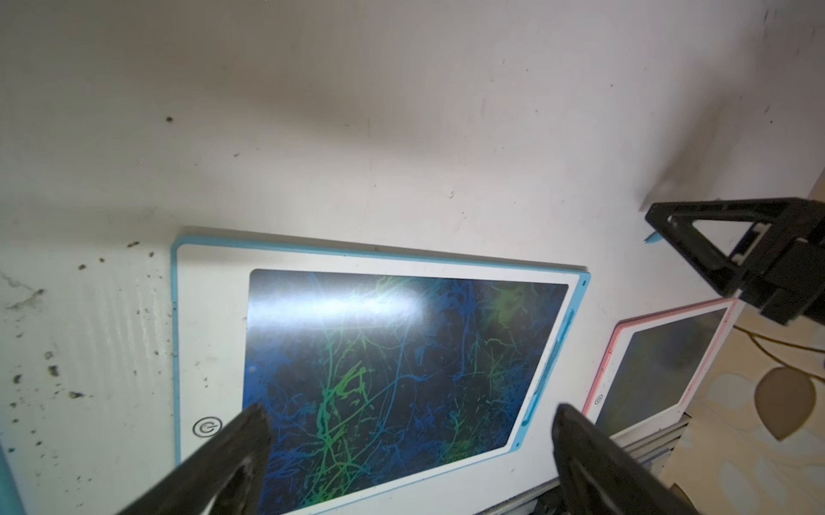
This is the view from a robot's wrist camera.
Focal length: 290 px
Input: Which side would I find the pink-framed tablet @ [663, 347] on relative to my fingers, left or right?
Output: My answer: right.
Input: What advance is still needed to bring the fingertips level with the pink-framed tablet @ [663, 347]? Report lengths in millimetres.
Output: 221 millimetres in the pointing direction.
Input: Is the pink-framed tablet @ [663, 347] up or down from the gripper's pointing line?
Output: Shift down.
